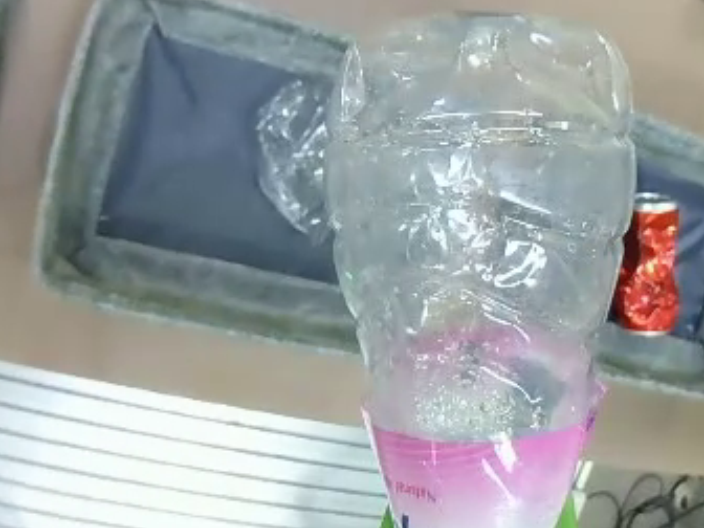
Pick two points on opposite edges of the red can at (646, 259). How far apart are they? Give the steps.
Real size ≈ 13.0 cm
Edges: (646, 193), (646, 334)
Size in pixels = 334 - 193 = 141 px
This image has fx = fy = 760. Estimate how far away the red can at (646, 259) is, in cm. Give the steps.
Depth = focal length × real size / size in pixels = 760 × 13.0 / 141 = 70.1 cm
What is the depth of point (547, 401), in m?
0.109
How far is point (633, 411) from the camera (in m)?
0.774
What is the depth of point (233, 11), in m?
0.470
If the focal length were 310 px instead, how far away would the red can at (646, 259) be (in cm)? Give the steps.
Depth = focal length × real size / size in pixels = 310 × 13.0 / 141 = 28.6 cm
